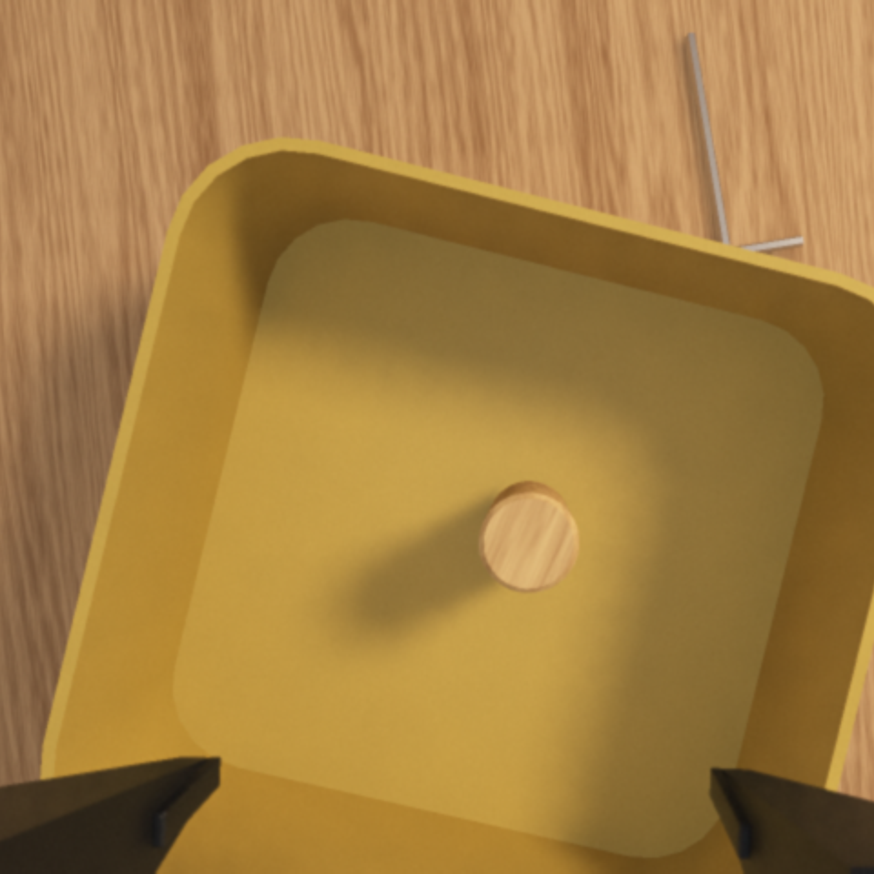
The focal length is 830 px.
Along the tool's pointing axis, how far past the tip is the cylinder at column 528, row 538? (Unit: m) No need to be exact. 0.09
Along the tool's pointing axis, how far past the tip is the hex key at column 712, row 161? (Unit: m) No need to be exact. 0.15
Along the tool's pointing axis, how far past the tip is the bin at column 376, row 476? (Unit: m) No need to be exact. 0.14
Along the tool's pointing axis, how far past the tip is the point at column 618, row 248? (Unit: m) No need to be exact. 0.10
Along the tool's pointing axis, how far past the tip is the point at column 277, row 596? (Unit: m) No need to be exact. 0.14
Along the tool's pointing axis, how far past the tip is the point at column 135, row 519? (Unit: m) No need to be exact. 0.09
